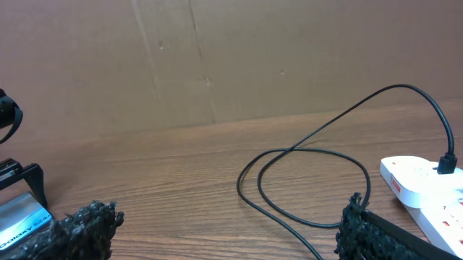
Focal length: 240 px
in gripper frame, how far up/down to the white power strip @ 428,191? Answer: Move 0.094 m down.
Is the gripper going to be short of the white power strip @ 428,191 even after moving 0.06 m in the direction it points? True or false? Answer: true
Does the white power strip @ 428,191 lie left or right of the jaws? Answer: Right, as far as I can tell.
